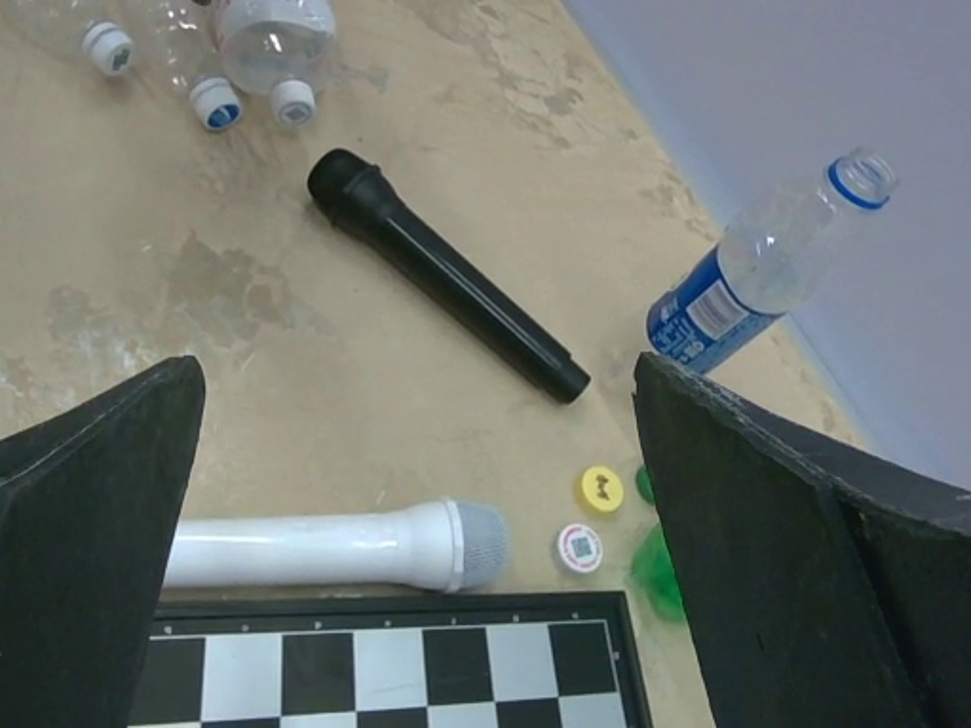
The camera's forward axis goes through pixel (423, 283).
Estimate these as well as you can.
Determine where the bottle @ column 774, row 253 lies with respect to the gripper's fingertips, reporting x, y, z in metres with camera axes x right, y up, z backward.
Answer: (0.184, 0.033, -0.239)
camera frame (x right, y up, z backward): where is the black microphone relative to the fingertip point, in metres?
Answer: (-0.049, 0.081, -0.343)
